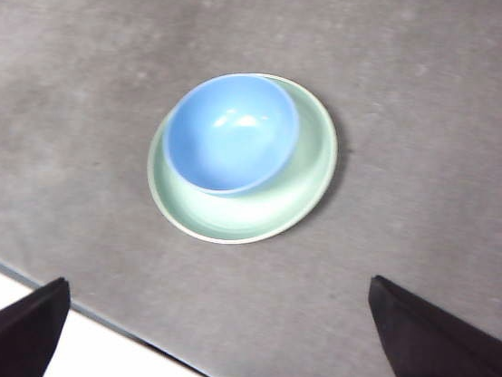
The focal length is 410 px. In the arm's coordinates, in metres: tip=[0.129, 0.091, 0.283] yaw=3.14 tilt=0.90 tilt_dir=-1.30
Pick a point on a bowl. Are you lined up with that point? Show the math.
Bowl: at (231, 134)
Going straight down, the gripper lands at: (319, 365)
Offset right in the picture ≈ -0.069 m
Offset up in the picture ≈ 0.240 m
Picture right, in the arm's axes = (cos(yaw), sin(yaw)) = (cos(3.14), sin(3.14)) = (-1.000, 0.002)
Picture up, in the arm's axes = (-sin(yaw), cos(yaw)) = (-0.002, -1.000)
Move = offset right × picture right + offset up × picture up = -0.069 × (-1.000, 0.002) + 0.240 × (-0.002, -1.000) = (0.069, -0.240) m
Target = tip + move = (0.129, 0.091) + (0.069, -0.240) = (0.198, -0.149) m
Length of the move = √(0.069² + (-0.240)²) = 0.250 m
Lined up (within 0.02 m)? 0.250 ≥ 0.02, so no
